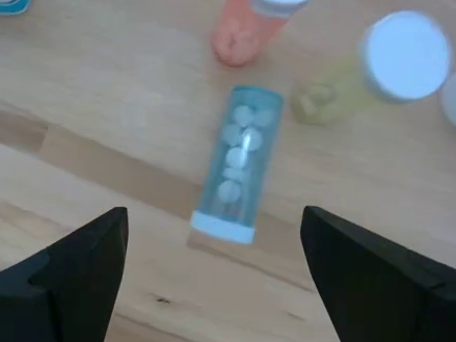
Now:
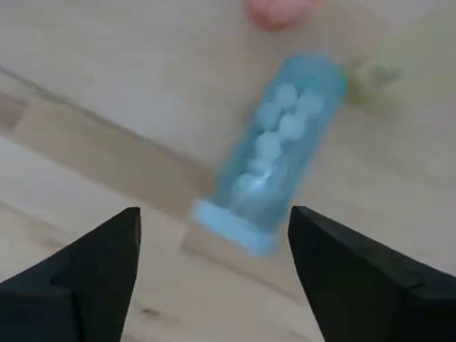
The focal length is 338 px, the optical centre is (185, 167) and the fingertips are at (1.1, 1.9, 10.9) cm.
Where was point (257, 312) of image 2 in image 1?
[257, 297]
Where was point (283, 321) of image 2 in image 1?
[280, 304]
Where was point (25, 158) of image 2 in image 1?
[50, 174]
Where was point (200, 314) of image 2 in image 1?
[209, 302]
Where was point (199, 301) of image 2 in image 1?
[208, 291]
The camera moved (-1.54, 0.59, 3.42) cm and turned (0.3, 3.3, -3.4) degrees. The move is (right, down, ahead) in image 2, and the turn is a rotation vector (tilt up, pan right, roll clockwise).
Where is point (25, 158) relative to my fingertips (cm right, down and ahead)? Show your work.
Match in image 1: (50, 174)
Lens distortion: small
Corrected for the turn = (50, 174) rotated by (-0.3, -3.3, 3.4) degrees = (27, 167)
Parallax in y = 167 − 158 = 9 px, too small to triangulate
Estimated depth ≈ 24.9 cm
Right of the camera = (x − centre x) × depth / focal length = (25 − 185) × 24.9 / 338 = -11.8 cm
Down from the camera = (y − centre y) × depth / focal length = (158 − 167) × 24.9 / 338 = -0.7 cm
Offset = (right, down, depth) − fingertips = (-11.8, -0.7, 24.9) − (1.1, 1.9, 10.9) = (-12.9, -2.6, 14.0) cm
Between the fingers? no
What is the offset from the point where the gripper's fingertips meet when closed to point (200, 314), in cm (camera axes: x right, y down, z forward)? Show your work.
Match in image 1: (209, 302)
Lens distortion: small
Corrected for the turn = (209, 302) rotated by (-0.3, -3.3, 3.4) degrees = (181, 304)
Parallax in x = 181 − 200 = -19 px
Pixels from centre = 181 − 185 = -4 px
Depth = (focal length × move right − pixels from centre × move ahead) / parallax = (338 × (-1.54) − (-4) × 3.42) / (-19) = (-520.52 − (-13.68)) / (-19) = -506.84 / (-19) = 26.7 cm
Right of the camera = (x − centre x) × depth / focal length = (200 − 185) × 26.7 / 338 = 1.2 cm
Down from the camera = (y − centre y) × depth / focal length = (314 − 167) × 26.7 / 338 = 11.6 cm
Offset = (right, down, depth) − fingertips = (1.2, 11.6, 26.7) − (1.1, 1.9, 10.9) = (0.1, 9.7, 15.8) cm
Between the fingers? no
